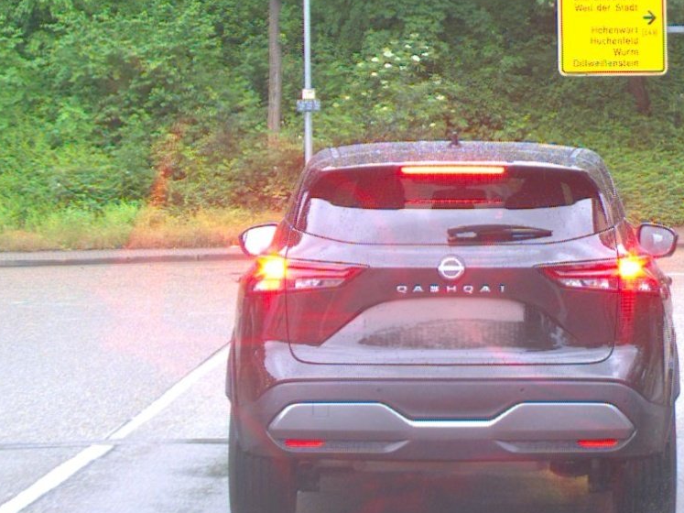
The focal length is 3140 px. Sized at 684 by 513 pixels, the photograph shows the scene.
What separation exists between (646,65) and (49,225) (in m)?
11.1

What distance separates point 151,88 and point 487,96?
22.2ft

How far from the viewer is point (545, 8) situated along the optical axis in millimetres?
65264

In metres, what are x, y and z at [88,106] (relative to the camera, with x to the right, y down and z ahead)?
(-4.99, -2.94, 62.28)

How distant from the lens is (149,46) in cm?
6050

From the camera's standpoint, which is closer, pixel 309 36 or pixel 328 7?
pixel 309 36

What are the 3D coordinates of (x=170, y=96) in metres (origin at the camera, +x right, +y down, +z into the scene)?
(-3.32, -3.09, 61.15)

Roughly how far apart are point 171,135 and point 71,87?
3.25m

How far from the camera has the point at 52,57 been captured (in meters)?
62.0

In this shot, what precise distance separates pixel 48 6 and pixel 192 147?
5.39 metres

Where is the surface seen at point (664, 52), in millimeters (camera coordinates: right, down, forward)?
(5823, -3656, 56528)

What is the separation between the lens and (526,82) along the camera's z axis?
62875mm

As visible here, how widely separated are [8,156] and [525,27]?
11850 mm

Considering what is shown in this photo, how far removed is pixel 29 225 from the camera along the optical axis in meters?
57.5

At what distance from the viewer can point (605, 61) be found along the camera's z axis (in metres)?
56.3

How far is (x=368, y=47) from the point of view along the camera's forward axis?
6339cm

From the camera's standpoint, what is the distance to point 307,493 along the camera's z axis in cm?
1217

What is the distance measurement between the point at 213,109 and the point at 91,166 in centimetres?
316

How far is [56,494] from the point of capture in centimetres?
1462
